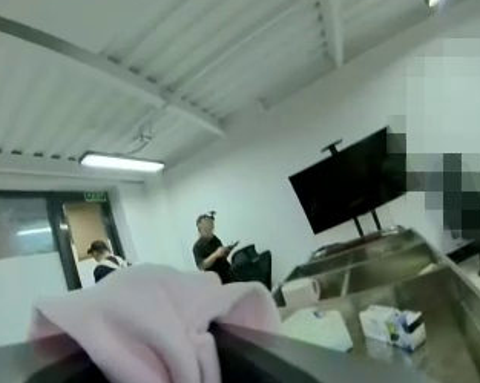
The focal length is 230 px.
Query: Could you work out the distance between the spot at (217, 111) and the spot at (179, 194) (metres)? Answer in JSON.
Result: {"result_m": 1.47}
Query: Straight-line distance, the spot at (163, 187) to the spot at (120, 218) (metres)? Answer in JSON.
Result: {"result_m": 0.95}
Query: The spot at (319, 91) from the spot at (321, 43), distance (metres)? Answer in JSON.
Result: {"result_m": 0.61}
